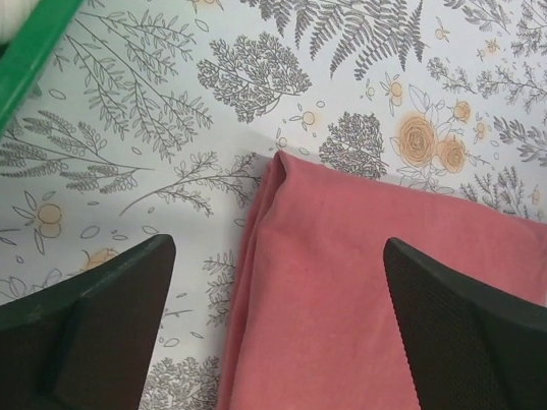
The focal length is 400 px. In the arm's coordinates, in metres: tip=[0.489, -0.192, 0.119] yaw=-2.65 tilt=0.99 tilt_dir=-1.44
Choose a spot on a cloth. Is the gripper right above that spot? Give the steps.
Cloth: pixel (315, 367)
Going straight down, the gripper lands at: (198, 231)
Error right in the picture ≈ 0.063 m
Error up in the picture ≈ -0.083 m
Picture right, in the arm's axes = (cos(yaw), sin(yaw)) = (cos(-2.65), sin(-2.65)) = (-0.882, -0.472)
Picture up, in the arm's axes = (-sin(yaw), cos(yaw)) = (0.472, -0.882)
Move = error right * picture right + error up * picture up = 0.063 * (-0.882, -0.472) + (-0.083) * (0.472, -0.882) = (-0.095, 0.043) m
New position = tip + move = (0.489, -0.192) + (-0.095, 0.043) = (0.394, -0.149) m
Distance to move = sqrt((-0.095)^2 + 0.043^2) = 0.104 m
Lined up (within 0.02 m)? 0.104 >= 0.02, so no
